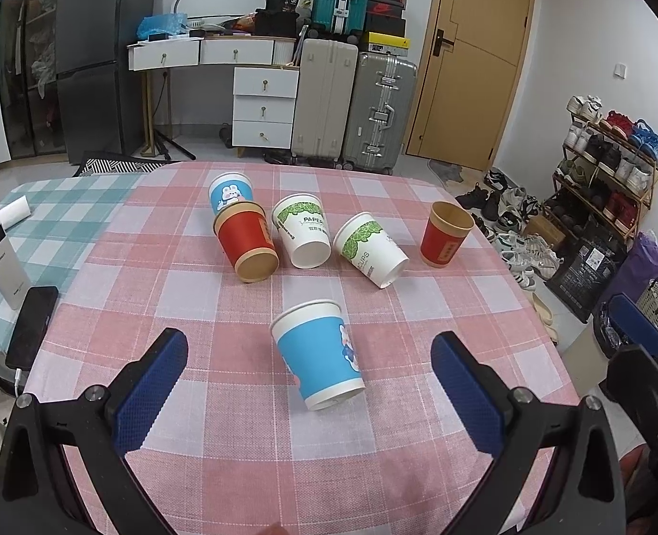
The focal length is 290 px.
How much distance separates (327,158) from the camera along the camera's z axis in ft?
5.517

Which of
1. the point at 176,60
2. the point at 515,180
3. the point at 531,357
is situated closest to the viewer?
the point at 531,357

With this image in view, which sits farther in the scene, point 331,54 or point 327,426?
point 331,54

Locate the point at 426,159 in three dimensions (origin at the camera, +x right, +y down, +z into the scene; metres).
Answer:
(0.833, -0.891, 2.256)

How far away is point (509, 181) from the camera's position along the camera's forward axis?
2.155 m

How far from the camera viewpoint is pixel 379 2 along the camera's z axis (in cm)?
116.6

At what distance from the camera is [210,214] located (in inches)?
17.77

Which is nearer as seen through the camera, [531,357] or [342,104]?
[531,357]

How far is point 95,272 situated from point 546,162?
2656mm

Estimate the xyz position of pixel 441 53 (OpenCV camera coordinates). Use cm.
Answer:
(88.9, -159.0, 165.9)

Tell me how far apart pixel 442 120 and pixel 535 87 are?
100.3 cm

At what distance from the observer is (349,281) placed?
39.1 cm

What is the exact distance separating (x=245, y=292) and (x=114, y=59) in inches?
67.98

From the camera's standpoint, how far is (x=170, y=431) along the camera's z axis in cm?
20.8

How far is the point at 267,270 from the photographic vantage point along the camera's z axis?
1.164ft

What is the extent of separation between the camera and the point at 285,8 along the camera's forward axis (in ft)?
3.522

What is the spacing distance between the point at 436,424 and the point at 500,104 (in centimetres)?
271.9

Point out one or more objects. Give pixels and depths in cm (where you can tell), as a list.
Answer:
- table [231,471]: 19.6 cm
- dark phone [34,319]
- power bank [0,264]
